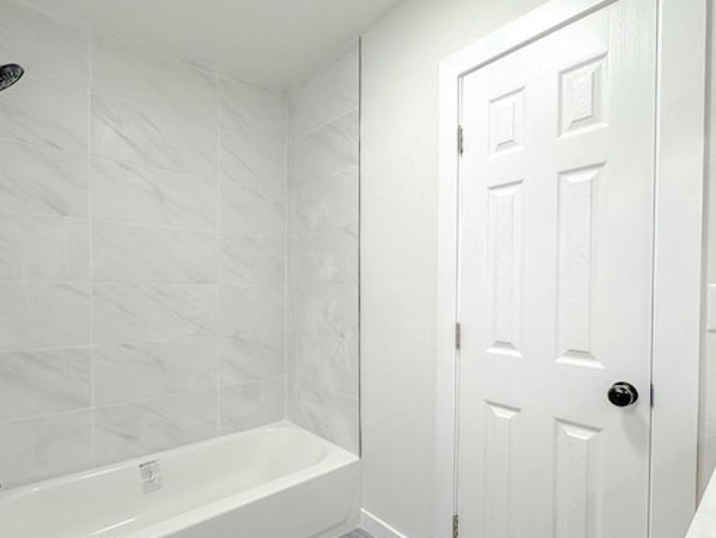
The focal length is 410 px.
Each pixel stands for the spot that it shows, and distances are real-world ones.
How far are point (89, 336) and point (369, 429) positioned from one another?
1422mm

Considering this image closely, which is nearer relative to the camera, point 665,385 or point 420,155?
point 665,385

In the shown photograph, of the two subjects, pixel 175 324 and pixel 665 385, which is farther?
pixel 175 324

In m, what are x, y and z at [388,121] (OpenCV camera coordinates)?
(0.14, -0.67, 1.94)

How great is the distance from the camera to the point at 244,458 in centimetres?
232

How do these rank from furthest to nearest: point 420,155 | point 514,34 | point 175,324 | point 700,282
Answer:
1. point 175,324
2. point 420,155
3. point 514,34
4. point 700,282

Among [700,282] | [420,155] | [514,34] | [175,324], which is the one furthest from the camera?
[175,324]

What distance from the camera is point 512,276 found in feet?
4.66

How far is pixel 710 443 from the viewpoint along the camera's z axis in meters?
1.00

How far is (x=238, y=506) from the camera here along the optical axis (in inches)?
61.7

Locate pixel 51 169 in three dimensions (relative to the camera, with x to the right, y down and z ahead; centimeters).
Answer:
(-139, -44, 189)

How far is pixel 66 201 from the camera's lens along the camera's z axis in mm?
1917

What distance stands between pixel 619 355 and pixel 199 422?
2054mm

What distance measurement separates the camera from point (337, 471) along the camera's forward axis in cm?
193

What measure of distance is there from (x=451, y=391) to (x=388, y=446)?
506 mm

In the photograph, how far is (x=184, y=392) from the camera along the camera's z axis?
7.20ft

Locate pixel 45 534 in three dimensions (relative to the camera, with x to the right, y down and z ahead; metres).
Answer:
(-1.36, 1.16, 1.71)

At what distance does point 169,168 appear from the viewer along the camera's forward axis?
7.26 ft

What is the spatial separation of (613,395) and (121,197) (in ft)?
7.31

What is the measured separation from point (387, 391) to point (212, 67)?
79.6 inches

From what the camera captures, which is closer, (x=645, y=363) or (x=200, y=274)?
(x=645, y=363)

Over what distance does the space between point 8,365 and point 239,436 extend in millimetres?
1156

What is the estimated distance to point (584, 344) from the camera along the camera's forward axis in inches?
48.7
